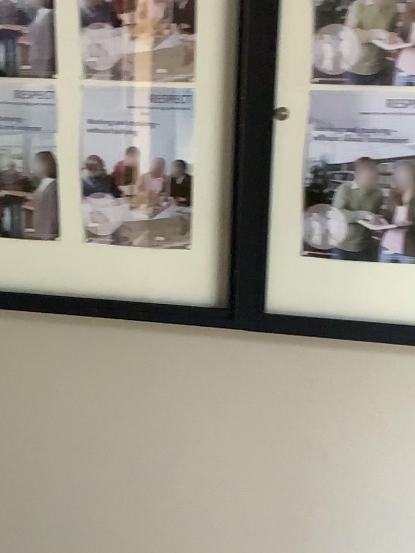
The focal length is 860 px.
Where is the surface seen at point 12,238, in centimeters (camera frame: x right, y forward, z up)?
(-53, 233, 10)

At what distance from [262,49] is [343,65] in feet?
0.64

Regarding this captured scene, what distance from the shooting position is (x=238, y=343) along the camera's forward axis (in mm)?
2293

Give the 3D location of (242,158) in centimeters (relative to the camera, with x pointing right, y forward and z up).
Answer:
(9, 211, 29)

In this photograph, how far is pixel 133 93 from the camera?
2.16 metres

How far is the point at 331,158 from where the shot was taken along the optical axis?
212 cm

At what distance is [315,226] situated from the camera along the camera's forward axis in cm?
217

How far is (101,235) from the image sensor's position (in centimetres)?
228

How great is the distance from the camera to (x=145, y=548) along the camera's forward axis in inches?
99.0

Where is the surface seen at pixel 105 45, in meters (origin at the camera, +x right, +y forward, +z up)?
(-0.26, 2.14, 0.59)

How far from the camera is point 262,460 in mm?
2373

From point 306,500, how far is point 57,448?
72cm

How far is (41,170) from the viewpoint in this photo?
2.25 metres

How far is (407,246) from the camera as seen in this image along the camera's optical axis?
2.14 m
